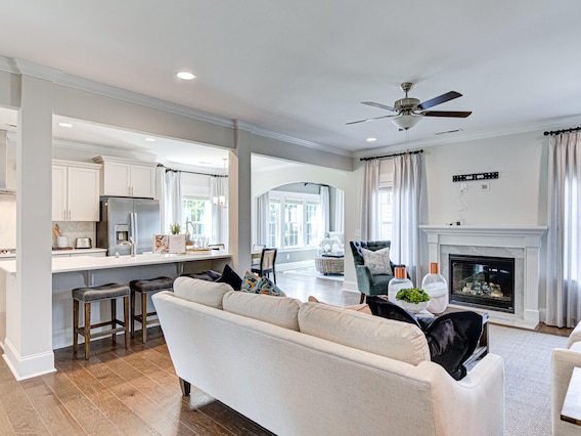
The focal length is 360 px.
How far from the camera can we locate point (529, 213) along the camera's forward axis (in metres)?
5.14

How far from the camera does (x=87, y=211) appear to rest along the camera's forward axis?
6.12m

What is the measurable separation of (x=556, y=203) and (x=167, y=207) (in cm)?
688

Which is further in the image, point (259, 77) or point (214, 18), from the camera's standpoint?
point (259, 77)

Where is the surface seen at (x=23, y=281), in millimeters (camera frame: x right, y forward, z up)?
(-2277, 3072, -544)

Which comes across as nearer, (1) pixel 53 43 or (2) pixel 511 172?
(1) pixel 53 43

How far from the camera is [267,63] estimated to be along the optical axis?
3.13m

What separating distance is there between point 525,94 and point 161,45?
366cm

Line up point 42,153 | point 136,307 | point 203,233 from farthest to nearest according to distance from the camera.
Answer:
point 203,233 → point 136,307 → point 42,153

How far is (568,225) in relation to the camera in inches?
184

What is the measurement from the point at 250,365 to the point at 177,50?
7.90 ft

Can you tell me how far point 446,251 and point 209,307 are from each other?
179 inches

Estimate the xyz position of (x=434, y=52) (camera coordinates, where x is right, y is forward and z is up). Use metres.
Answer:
(1.15, 2.90, 1.32)

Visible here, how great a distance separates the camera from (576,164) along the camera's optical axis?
464 centimetres

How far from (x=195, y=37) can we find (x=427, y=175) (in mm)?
4636

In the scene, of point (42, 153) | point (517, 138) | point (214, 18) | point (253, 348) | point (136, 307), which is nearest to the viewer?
point (253, 348)

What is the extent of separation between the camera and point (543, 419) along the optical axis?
2506 mm

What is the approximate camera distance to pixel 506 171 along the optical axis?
17.5 ft

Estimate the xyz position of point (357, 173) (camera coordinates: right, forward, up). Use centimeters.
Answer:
(132, 715, 87)

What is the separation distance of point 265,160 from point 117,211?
130 inches

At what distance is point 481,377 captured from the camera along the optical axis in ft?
5.67

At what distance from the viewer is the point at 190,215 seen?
8455 mm

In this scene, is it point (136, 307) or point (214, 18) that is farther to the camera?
point (136, 307)
